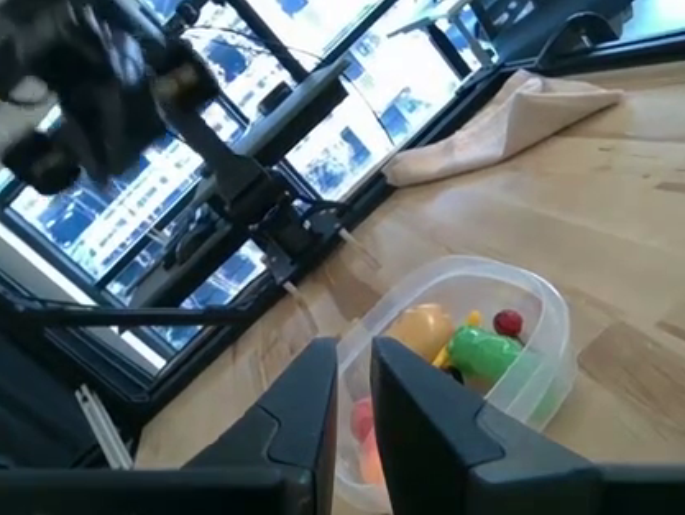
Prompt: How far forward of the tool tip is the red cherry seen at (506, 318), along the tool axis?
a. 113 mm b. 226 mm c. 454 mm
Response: b

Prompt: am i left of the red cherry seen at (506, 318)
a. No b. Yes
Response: b

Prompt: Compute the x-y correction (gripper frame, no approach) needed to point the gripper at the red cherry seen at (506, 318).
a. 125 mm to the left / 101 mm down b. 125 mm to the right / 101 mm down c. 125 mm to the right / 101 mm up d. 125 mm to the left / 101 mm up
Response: b

